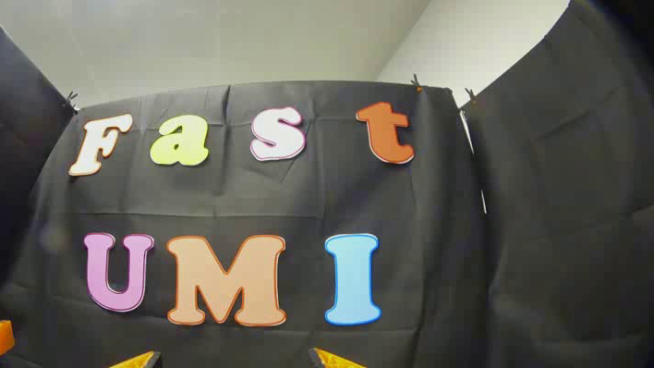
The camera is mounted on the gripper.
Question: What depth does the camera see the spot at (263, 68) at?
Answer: Somewhere near 78.8 inches.

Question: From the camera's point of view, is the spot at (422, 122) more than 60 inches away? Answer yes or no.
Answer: no

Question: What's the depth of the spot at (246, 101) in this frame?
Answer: The depth is 46.3 inches.

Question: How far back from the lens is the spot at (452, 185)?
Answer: Its depth is about 39.8 inches.

